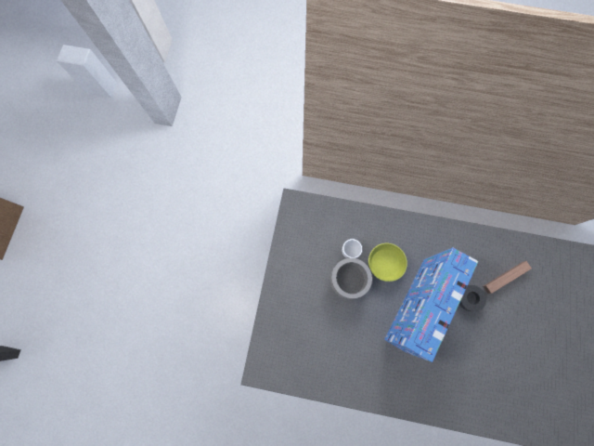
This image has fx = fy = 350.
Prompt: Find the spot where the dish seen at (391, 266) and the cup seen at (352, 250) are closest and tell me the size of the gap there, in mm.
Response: approximately 24 mm

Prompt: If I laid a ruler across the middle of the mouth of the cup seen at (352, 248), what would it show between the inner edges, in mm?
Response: approximately 43 mm

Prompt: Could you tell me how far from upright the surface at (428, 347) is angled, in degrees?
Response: approximately 90°

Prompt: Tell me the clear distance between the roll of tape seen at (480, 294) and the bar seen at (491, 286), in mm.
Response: approximately 15 mm

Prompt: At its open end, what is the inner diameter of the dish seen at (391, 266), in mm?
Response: approximately 91 mm

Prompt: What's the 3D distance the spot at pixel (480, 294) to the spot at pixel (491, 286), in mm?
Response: approximately 36 mm

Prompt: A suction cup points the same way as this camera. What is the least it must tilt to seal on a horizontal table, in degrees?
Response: approximately 14°

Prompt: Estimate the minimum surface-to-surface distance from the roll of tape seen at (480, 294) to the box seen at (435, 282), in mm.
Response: approximately 51 mm

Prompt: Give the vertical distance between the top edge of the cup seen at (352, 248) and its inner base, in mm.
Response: approximately 44 mm

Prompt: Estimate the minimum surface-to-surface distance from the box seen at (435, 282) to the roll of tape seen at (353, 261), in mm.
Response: approximately 93 mm

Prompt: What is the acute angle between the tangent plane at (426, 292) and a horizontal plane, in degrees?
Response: approximately 89°

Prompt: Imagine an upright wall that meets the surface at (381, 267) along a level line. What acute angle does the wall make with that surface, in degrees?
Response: approximately 90°

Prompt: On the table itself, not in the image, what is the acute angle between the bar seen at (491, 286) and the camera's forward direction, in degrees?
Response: approximately 62°

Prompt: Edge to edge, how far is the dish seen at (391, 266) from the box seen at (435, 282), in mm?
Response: approximately 34 mm

